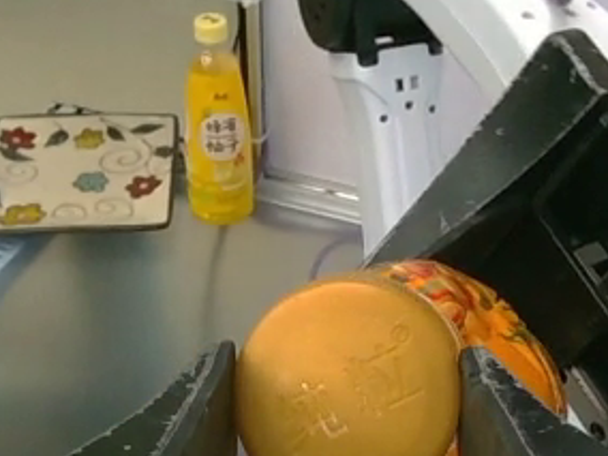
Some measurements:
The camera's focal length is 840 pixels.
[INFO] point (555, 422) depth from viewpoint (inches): 3.9
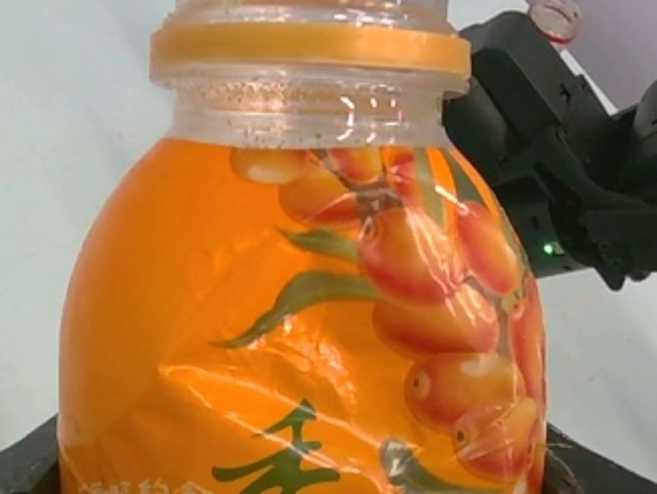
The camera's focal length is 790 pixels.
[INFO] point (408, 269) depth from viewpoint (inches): 3.6
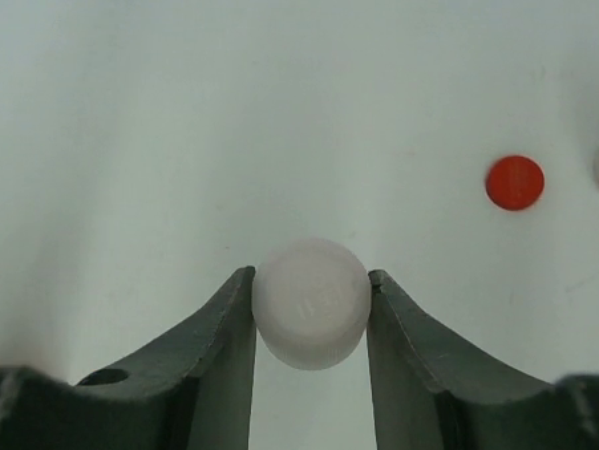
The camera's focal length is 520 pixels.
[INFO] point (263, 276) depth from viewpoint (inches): 5.5
